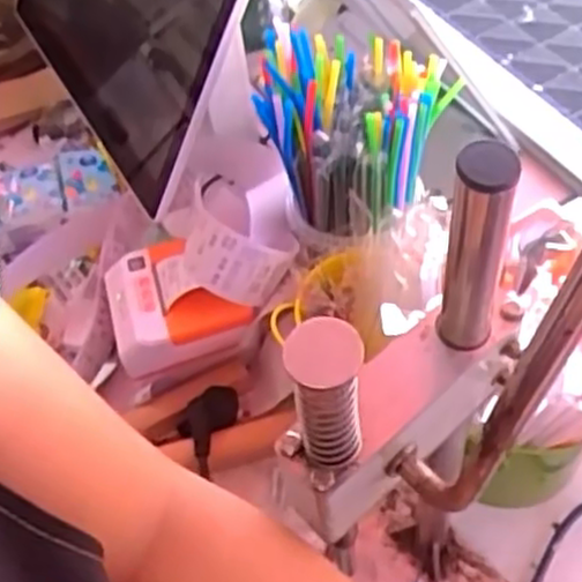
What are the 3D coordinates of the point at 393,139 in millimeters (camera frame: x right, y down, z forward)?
(77, -114, 616)

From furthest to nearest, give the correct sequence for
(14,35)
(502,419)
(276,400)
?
(14,35) → (276,400) → (502,419)

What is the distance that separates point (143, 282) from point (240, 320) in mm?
96

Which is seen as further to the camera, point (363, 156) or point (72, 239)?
point (72, 239)

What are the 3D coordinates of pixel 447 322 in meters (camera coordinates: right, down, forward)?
(0.075, 0.015, 0.398)

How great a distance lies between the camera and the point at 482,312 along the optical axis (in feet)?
1.24

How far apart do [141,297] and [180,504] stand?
1.280 feet

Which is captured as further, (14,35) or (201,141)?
(14,35)

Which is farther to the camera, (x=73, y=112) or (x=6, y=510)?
(x=73, y=112)

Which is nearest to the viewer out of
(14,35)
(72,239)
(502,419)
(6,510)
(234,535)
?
(6,510)

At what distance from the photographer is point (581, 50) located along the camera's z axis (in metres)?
2.32

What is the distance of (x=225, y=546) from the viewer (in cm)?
37.5

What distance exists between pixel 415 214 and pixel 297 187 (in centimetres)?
12.2

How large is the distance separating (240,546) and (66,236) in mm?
558

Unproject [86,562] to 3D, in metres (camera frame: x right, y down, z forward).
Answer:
(-0.074, 0.099, 0.328)

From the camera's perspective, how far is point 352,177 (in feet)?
2.11

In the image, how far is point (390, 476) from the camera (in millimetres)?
405

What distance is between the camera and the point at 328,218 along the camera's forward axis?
69.2cm

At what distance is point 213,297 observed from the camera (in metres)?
0.71

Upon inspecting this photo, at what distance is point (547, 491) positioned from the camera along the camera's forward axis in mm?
682

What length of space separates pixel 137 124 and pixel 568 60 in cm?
186.1

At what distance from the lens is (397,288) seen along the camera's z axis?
59.4cm

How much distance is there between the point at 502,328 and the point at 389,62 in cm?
31.0
